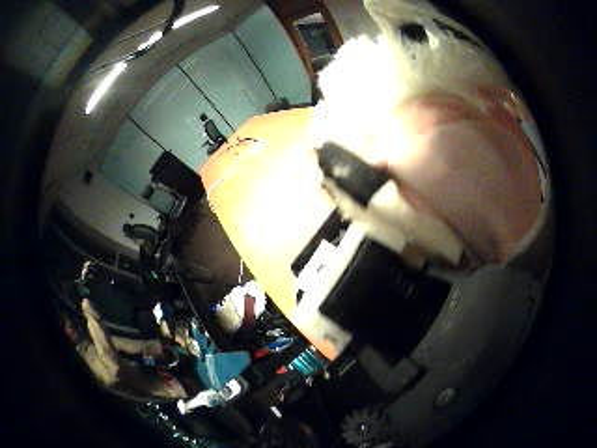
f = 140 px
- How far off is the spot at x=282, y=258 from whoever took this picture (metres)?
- Maybe 0.592 m.
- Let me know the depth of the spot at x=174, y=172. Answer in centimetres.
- Around 223.3 cm.
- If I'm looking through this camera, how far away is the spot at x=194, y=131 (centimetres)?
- I'd say 339.0 cm.
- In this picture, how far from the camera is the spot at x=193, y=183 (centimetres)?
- 271.4 cm.
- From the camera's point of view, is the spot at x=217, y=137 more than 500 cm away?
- No.
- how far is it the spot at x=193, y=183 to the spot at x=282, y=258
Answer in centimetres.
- Somewhere around 328.8 cm.
